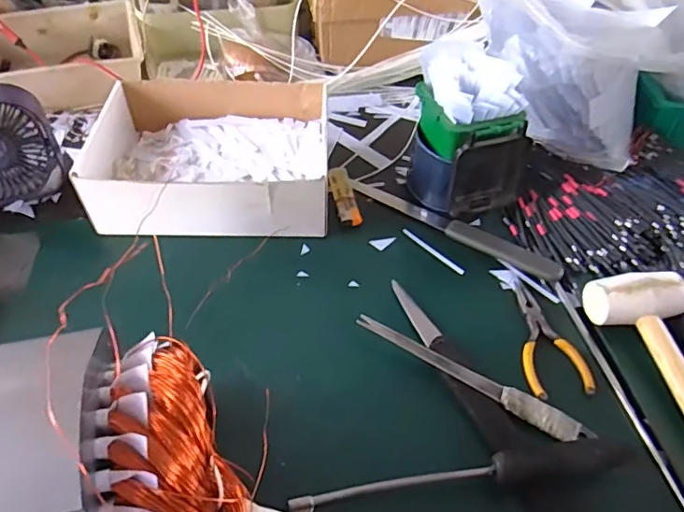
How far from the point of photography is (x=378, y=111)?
0.720m

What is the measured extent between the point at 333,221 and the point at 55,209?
310 millimetres

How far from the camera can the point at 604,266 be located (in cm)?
52.8

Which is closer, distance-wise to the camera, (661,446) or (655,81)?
(661,446)

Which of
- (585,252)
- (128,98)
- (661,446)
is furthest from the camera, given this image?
(128,98)

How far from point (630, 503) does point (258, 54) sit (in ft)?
2.168

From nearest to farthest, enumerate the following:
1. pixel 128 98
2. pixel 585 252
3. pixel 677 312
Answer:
pixel 677 312, pixel 585 252, pixel 128 98

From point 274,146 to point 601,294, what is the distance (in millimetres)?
373

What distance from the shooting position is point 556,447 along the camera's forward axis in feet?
1.291

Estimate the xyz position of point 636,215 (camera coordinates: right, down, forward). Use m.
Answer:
(0.313, -0.043, 0.555)

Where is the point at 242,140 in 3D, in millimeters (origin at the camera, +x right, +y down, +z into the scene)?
(-114, -132, 600)

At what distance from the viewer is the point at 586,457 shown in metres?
0.384

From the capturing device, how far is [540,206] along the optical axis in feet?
1.858

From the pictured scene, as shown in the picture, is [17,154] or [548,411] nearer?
[548,411]

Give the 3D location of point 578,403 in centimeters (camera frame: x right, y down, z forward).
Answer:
(20.1, 12.5, 44.5)

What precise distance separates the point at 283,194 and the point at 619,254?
1.128 ft

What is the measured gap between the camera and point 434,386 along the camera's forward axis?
1.443 feet

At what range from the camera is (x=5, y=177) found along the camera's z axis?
55.8 centimetres

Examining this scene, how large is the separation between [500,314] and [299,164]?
0.266 meters

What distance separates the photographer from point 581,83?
541 mm

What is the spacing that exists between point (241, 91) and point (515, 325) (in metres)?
0.408

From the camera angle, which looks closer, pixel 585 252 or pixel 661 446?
pixel 661 446

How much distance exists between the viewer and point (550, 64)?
0.534m
